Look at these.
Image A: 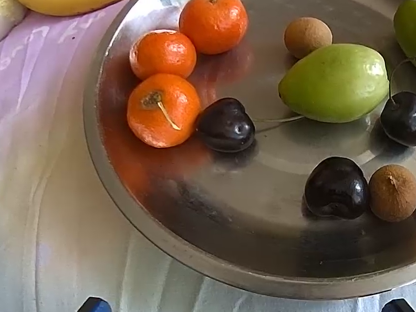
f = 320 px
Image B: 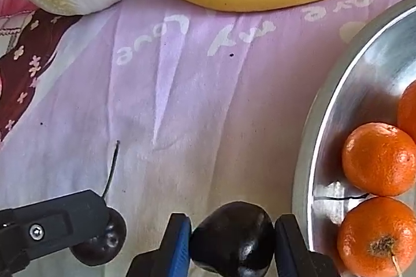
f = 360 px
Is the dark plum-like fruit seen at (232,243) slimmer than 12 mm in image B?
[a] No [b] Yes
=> a
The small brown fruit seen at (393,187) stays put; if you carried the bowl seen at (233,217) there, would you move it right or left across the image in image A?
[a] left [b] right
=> b
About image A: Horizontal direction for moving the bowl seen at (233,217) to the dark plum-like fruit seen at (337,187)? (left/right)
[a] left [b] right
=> b
